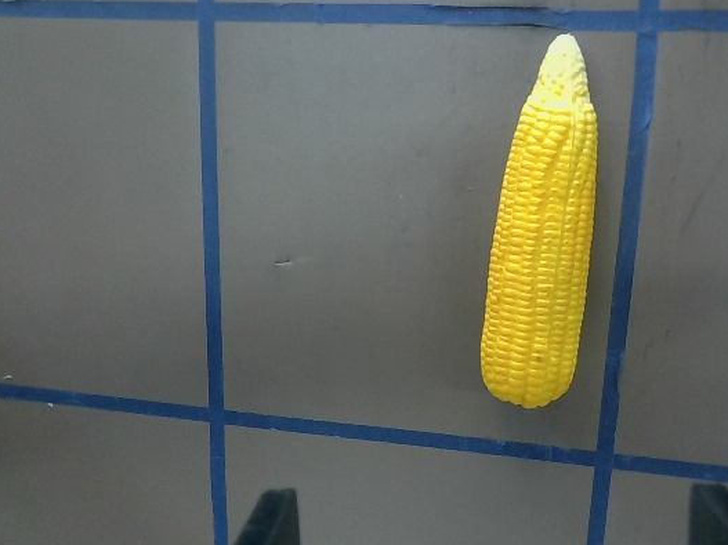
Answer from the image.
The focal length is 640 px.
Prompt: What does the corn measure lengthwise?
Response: Around 18.3 cm long.

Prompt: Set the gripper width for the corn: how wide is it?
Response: 4.7 cm, roughly.

